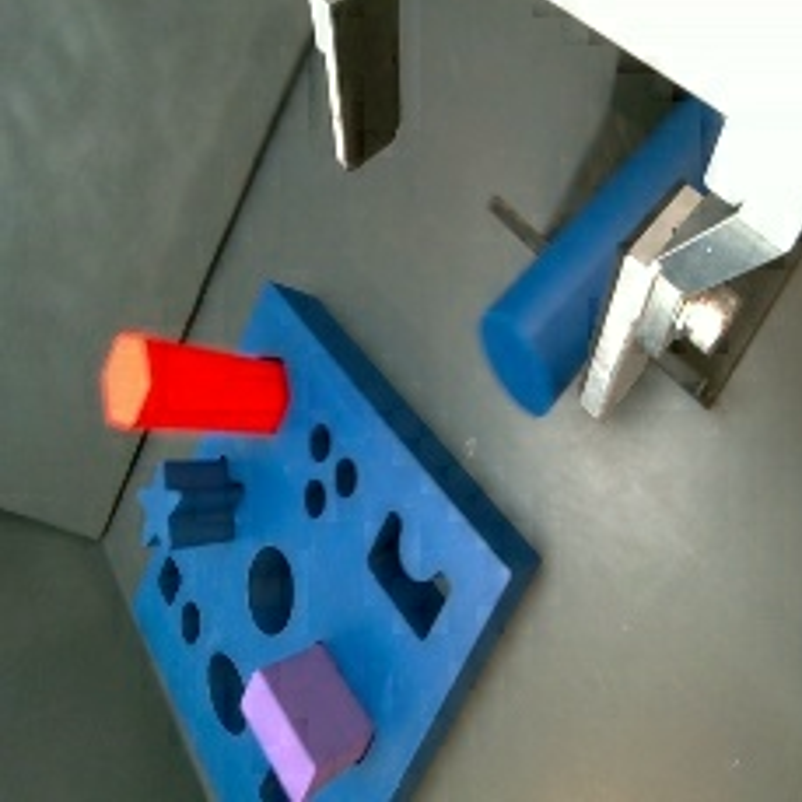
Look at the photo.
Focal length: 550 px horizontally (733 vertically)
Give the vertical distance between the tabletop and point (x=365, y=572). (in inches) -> 1.9
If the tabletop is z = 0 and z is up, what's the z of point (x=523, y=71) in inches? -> 0.0
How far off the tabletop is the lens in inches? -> 12.6
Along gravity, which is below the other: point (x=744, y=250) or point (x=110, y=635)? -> point (x=110, y=635)
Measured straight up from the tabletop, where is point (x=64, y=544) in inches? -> 1.2
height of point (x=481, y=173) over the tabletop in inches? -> 0.0
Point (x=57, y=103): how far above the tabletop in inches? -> 4.5
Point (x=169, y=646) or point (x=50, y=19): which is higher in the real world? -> point (x=50, y=19)
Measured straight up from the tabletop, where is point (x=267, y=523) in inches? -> 1.9
